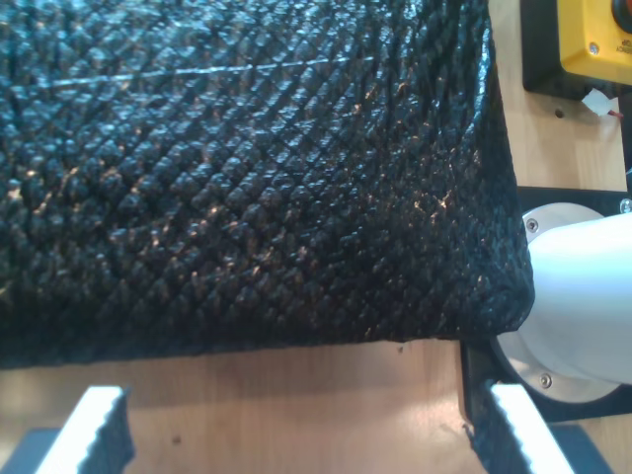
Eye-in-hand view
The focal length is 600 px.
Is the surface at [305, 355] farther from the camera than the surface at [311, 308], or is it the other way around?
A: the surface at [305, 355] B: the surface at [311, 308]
A: the surface at [305, 355]
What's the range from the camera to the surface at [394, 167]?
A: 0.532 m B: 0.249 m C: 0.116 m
B: 0.249 m
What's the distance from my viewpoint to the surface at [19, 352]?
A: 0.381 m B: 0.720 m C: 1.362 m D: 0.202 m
D: 0.202 m
